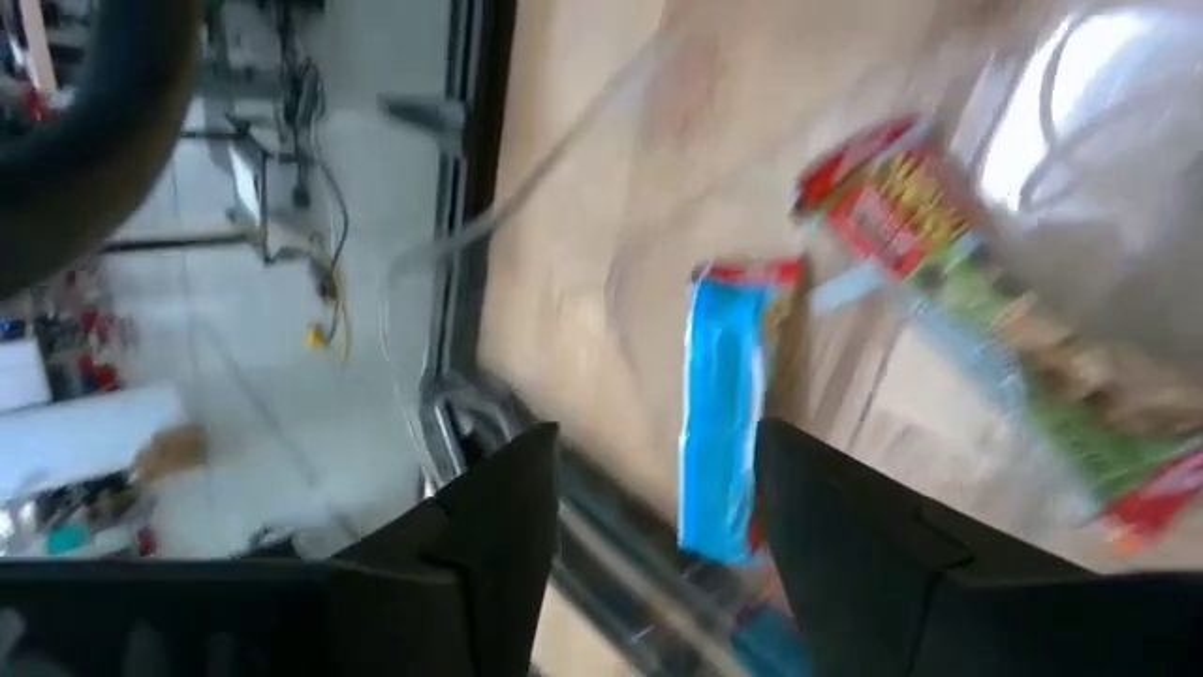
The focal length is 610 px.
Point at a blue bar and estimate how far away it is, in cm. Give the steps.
Pixel: (724, 433)
Edge pixels: (701, 559), (752, 259)
Span in the image = sqrt((752 - 701)**2 + (559 - 259)**2) = 304 px
Physical span ~ 11.8 cm
Distance from the camera = focal length * physical span / span in the image = 610 * 11.8 / 304 = 23.7 cm
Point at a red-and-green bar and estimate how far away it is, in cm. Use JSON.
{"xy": [931, 234], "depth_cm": 17.9}
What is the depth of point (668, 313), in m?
0.272
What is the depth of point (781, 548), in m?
0.094
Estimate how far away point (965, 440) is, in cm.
19.4
